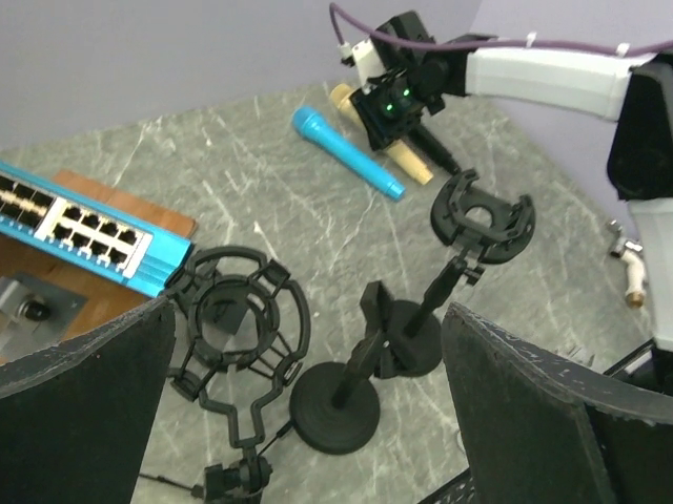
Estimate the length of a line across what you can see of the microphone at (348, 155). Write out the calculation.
Actual size ≈ 23.5 cm
Edge pixels: (295, 111), (399, 199)
Apparent size = √((399 − 295)² + (199 − 111)²) = 136 px
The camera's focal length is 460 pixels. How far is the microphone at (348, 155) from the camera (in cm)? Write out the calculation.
Distance = focal length × actual size ÷ apparent size = 460 × 23.5 ÷ 136 = 79.5 cm
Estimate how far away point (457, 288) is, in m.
0.680
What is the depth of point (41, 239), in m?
0.299
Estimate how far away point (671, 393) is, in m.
0.523
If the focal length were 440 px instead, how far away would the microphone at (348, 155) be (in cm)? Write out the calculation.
Distance = focal length × actual size ÷ apparent size = 440 × 23.5 ÷ 136 = 76.0 cm
